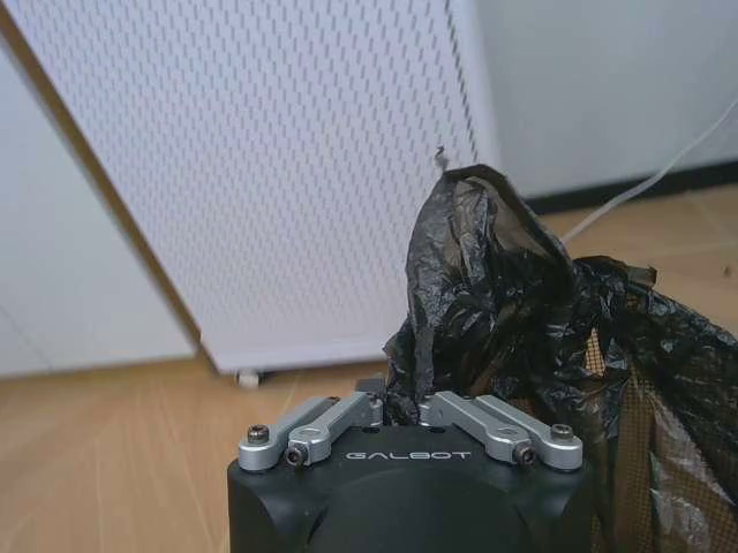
What is the distance between the camera and the surface at (158, 68)? Roughly is fine. Somewhere near 56 cm.
I want to know how far the surface at (188, 60) is from the camera. Roughly is fine. Around 55 cm.
What distance is the surface at (54, 519) from the camera at? Roughly is fine. Its depth is about 75 cm.
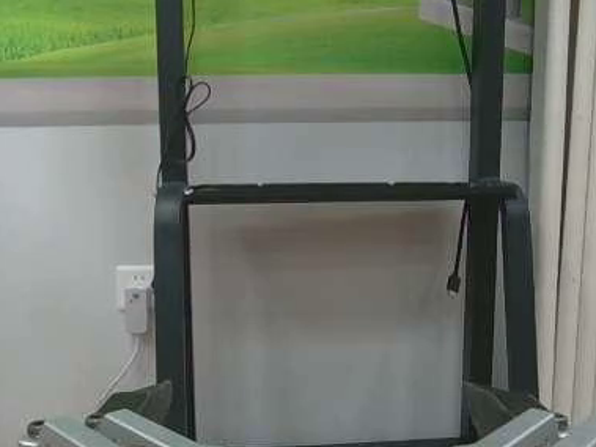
What is the distance between the camera and the surface at (112, 244)? Roughly is fine. Somewhere near 114 cm.
I want to know how far the surface at (309, 40) is from the camera. Roughly is fine. Around 112 cm.
What distance is the surface at (364, 419) from the camera at? Roughly is fine. Its depth is about 120 cm.
